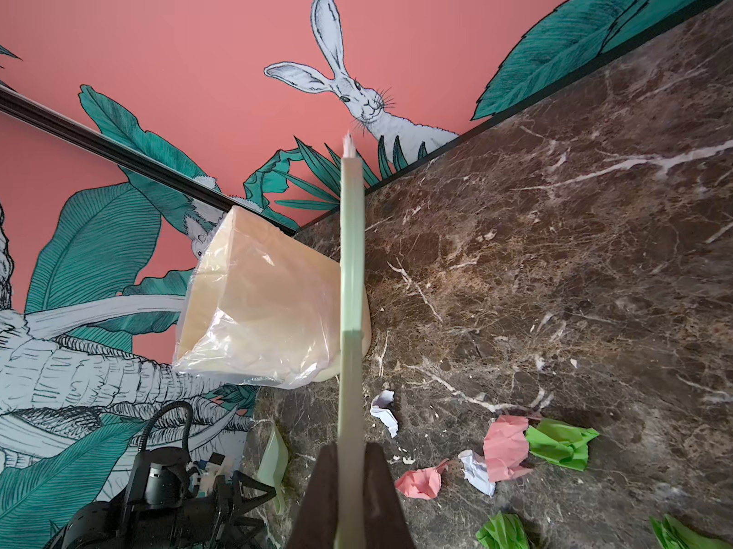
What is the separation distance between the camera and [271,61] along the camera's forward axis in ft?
1.615

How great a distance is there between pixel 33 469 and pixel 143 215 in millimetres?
555

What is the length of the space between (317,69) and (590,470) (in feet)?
1.902

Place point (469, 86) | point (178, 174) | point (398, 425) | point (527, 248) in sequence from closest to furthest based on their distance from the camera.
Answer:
point (527, 248)
point (398, 425)
point (469, 86)
point (178, 174)

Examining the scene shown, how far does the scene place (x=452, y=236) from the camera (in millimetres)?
474

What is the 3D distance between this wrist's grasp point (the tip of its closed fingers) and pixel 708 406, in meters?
0.300

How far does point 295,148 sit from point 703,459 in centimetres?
69.1

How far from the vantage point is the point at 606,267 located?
317 millimetres

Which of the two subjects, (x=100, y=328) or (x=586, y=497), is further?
(x=100, y=328)

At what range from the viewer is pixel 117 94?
59.5 cm

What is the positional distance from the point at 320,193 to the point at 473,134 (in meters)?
0.393

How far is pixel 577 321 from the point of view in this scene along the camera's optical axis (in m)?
0.320

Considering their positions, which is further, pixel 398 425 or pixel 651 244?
pixel 398 425

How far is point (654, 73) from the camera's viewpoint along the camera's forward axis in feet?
1.121

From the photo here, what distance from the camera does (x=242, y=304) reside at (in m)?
0.372

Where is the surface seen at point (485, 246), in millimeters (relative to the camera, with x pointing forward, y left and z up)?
(426, -158, 33)

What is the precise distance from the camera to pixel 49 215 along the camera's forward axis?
25.19 inches

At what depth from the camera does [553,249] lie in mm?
359

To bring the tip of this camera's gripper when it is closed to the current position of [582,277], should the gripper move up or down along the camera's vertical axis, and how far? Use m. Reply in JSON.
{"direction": "up", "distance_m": 0.050}

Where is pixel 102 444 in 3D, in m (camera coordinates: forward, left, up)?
(0.639, 0.592, -0.355)

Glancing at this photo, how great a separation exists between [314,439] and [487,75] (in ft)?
2.076

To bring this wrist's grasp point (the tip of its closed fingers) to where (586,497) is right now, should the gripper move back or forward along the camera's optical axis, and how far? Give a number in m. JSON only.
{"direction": "forward", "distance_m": 0.179}

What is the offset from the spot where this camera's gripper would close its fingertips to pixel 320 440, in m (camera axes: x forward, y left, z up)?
(0.468, 0.080, -0.237)

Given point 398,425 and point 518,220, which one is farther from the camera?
point 398,425

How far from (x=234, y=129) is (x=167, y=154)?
0.244 meters

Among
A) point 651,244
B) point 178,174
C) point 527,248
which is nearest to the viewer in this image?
point 651,244

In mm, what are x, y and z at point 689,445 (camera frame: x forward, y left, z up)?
(240, -239, -119)
